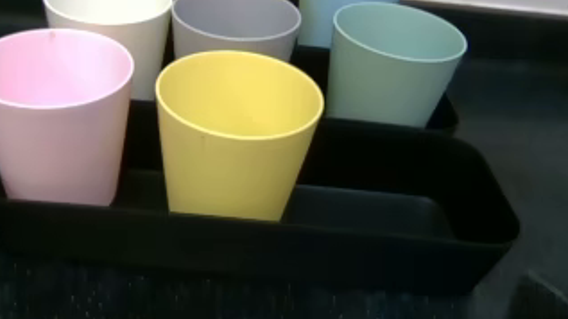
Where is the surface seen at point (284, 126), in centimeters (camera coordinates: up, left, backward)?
(1.7, 0.1, -28.8)

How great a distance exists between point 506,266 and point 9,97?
0.27 m

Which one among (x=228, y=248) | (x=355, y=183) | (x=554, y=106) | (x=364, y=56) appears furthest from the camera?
(x=554, y=106)

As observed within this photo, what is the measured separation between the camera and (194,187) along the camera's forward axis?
0.26 m

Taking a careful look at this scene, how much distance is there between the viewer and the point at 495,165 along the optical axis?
40.9cm

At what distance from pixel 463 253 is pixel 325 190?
99 millimetres

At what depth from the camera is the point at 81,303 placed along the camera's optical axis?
0.26 metres

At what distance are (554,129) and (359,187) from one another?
188 millimetres

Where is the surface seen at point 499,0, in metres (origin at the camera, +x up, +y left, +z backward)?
(0.135, -0.179, -0.510)

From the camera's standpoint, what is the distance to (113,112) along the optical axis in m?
0.25

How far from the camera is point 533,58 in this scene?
0.53 meters

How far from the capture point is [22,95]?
272 millimetres

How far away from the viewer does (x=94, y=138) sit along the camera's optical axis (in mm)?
250

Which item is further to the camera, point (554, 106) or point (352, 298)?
point (554, 106)

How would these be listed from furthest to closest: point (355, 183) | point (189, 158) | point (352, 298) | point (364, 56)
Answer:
point (355, 183) → point (364, 56) → point (352, 298) → point (189, 158)

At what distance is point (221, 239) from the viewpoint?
0.27 meters

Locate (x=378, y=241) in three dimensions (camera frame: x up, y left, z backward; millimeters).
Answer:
(-35, -40, -267)

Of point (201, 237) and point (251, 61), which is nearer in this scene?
point (201, 237)

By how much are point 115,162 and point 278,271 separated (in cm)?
9.5

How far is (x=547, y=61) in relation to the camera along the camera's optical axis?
1.748ft

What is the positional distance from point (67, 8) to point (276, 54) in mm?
131

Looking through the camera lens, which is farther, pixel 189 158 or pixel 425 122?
pixel 425 122

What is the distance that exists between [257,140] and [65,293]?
0.384ft
